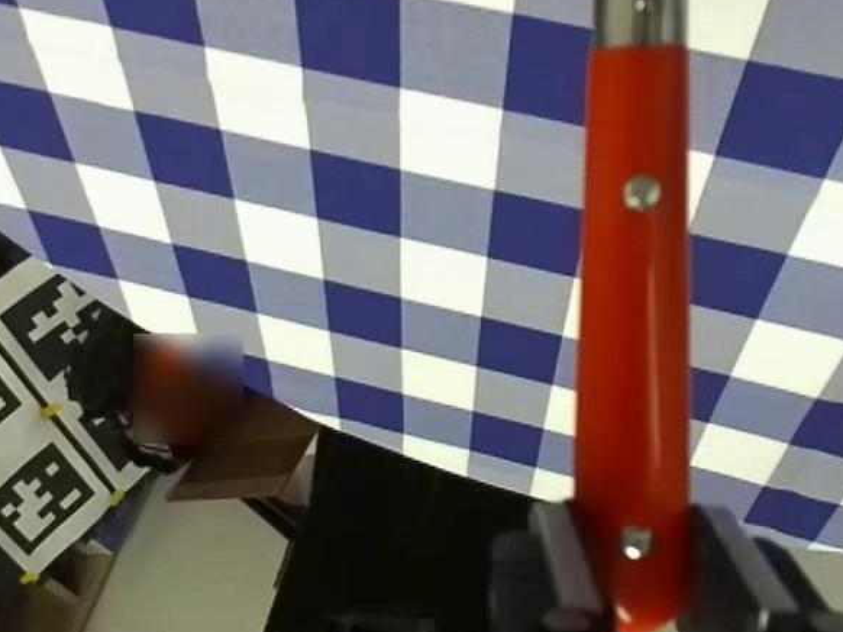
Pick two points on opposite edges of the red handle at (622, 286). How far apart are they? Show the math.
Real size ≈ 1.5 cm
Endpoints: (583, 286), (687, 286)
Size in the image = 687 - 583 = 104 px
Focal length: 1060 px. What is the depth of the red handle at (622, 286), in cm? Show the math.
Distance from the camera = focal length · real size / size in the image = 1060 · 1.5 / 104 = 15.3 cm
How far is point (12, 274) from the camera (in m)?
2.10
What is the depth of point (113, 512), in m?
2.57
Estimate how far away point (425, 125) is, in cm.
42.6
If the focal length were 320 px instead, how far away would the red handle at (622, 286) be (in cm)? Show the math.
Distance from the camera = focal length · real size / size in the image = 320 · 1.5 / 104 = 4.6 cm
